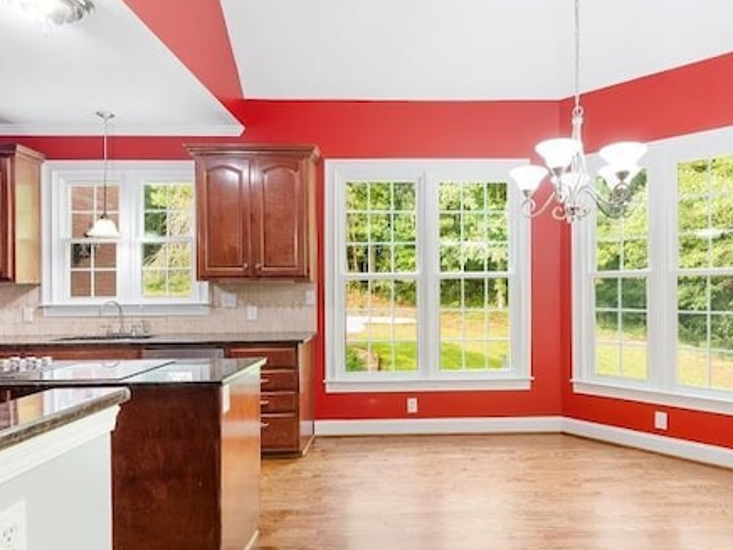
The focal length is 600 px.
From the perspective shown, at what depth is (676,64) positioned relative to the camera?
4221 mm

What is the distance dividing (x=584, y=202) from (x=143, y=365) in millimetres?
3549

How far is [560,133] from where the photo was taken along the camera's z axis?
16.2 feet

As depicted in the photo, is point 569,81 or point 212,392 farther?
point 569,81

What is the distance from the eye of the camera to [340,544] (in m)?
2.95

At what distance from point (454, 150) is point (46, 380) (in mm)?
3596

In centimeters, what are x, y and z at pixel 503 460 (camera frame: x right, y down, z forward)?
(98, 132, 422)

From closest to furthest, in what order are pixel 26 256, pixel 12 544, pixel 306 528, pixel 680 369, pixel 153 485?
pixel 12 544 < pixel 153 485 < pixel 306 528 < pixel 680 369 < pixel 26 256

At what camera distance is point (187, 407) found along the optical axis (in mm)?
2484

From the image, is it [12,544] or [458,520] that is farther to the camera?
[458,520]

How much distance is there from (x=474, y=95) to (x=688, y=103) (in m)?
1.64

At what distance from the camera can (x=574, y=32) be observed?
4372 millimetres

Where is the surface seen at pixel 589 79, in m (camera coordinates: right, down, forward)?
(1.76, -1.54, 4.64)

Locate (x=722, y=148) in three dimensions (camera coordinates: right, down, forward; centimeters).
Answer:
(247, -87, 401)

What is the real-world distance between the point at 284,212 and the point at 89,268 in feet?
6.02

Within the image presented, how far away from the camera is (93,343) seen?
4.45 meters

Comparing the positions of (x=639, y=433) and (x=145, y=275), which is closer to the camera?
(x=639, y=433)

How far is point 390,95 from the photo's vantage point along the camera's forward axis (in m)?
5.02

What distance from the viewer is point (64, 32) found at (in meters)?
3.25

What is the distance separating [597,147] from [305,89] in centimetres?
243

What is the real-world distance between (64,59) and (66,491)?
3.19m

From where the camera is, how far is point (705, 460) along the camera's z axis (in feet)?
13.2

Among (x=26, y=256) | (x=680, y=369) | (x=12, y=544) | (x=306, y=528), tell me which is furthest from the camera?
(x=26, y=256)
